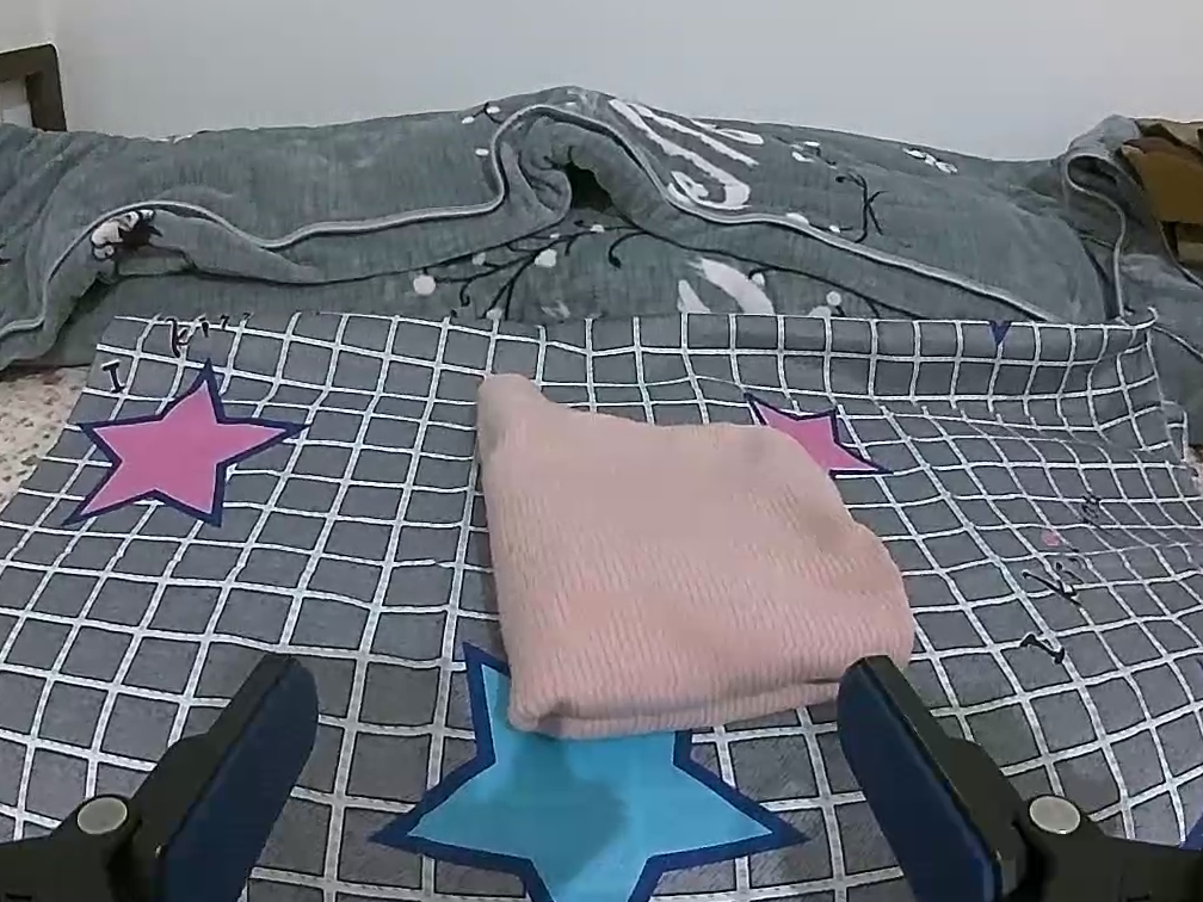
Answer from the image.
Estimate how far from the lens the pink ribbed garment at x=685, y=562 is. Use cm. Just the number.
33.8
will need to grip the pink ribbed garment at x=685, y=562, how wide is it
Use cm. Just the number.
18.5
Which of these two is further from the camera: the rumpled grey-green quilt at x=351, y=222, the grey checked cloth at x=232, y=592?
rumpled grey-green quilt
